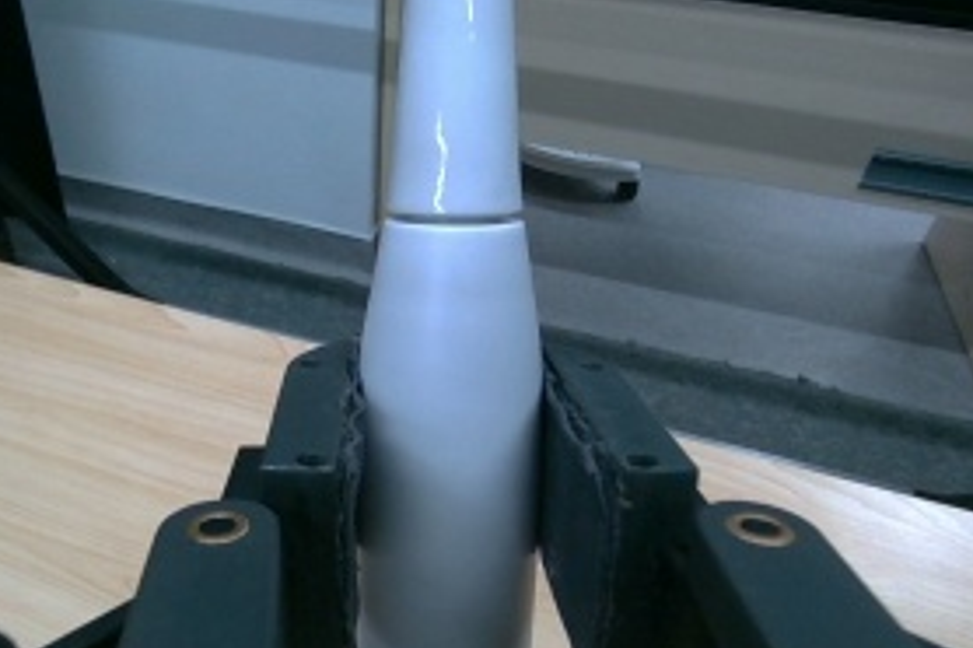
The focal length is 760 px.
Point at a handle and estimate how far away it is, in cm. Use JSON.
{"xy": [446, 288], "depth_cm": 8.6}
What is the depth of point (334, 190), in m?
1.462
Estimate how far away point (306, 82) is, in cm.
133.2
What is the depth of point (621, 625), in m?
0.076
